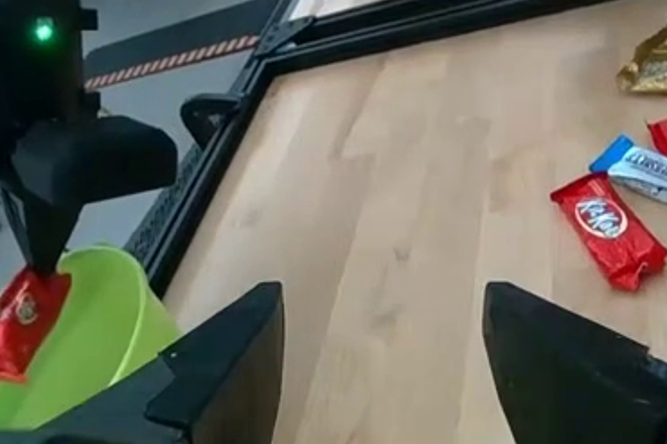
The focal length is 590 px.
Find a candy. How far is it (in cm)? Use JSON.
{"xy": [628, 254], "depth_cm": 31.8}
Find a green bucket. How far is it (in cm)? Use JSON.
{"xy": [112, 329], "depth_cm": 37.3}
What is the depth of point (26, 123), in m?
0.275
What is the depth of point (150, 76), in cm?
307.2
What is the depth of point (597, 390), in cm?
7.1
